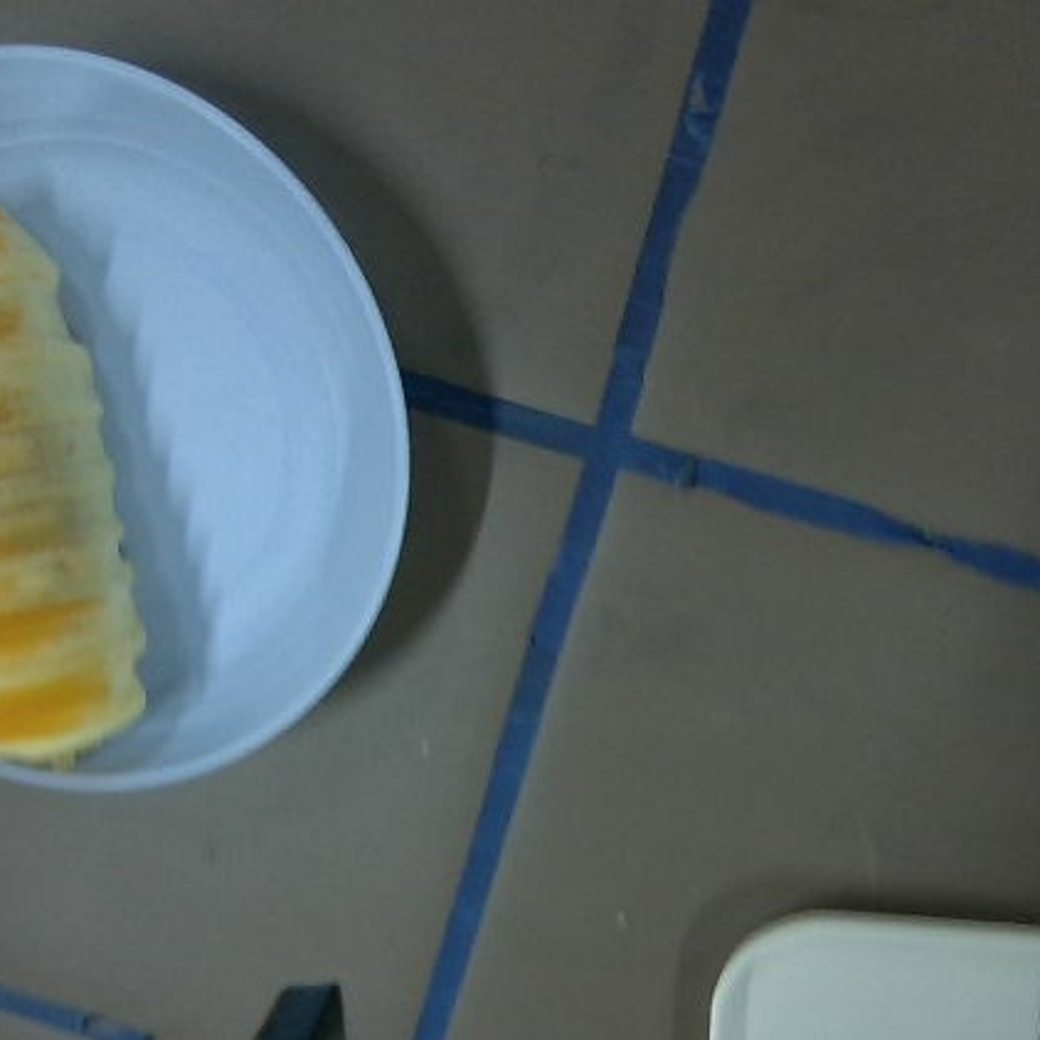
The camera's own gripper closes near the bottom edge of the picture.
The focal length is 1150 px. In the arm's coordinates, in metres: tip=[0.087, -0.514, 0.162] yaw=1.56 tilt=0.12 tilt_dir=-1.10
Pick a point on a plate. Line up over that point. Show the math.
Plate: at (215, 296)
Where the gripper would land: (709, 693)
Offset right in the image ≈ -0.136 m
Offset up in the image ≈ 0.114 m
Image right, in the arm's axes = (cos(yaw), sin(yaw)) = (cos(1.56), sin(1.56)) = (0.011, 1.000)
Image up, in the arm's axes = (-sin(yaw), cos(yaw)) = (-1.000, 0.011)
Move = offset right × image right + offset up × image up = -0.136 × (0.011, 1.000) + 0.114 × (-1.000, 0.011) = (-0.115, -0.135) m
New position = tip + move = (0.087, -0.514) + (-0.115, -0.135) = (-0.028, -0.649) m
Length of the move = √((-0.115)² + (-0.135)²) = 0.177 m
Lined up before moving (within 0.02 m)? 0.177 ≥ 0.02, so no
